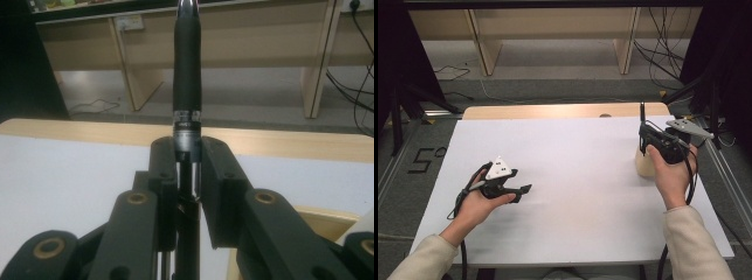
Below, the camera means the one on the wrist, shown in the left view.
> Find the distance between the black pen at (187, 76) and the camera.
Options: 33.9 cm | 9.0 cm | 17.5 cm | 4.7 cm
9.0 cm
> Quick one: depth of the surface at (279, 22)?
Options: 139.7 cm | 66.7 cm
139.7 cm
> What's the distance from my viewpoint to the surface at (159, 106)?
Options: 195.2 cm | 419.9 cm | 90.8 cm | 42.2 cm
195.2 cm
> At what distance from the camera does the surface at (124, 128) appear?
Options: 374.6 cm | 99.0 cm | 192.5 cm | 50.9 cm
50.9 cm
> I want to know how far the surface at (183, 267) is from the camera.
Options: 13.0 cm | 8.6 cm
8.6 cm
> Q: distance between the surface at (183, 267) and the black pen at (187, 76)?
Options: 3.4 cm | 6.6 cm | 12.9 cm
6.6 cm
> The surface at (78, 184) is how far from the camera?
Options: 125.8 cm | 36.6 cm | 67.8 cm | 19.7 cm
36.6 cm
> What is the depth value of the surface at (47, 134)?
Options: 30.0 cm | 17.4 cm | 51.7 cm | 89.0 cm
51.7 cm
